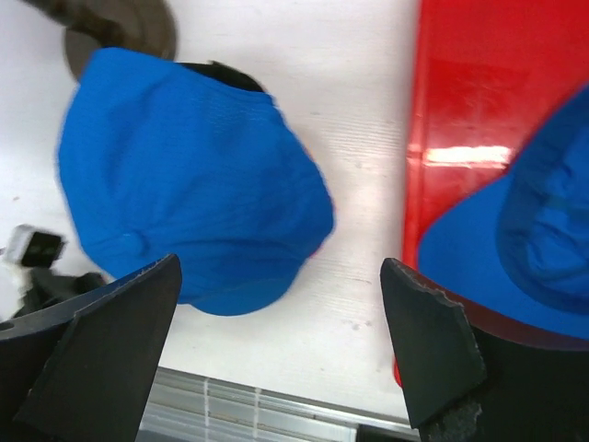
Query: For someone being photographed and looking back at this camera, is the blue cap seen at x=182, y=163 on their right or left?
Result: right
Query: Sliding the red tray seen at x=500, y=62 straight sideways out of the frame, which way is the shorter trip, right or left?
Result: right
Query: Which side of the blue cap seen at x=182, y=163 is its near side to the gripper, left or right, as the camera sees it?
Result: right
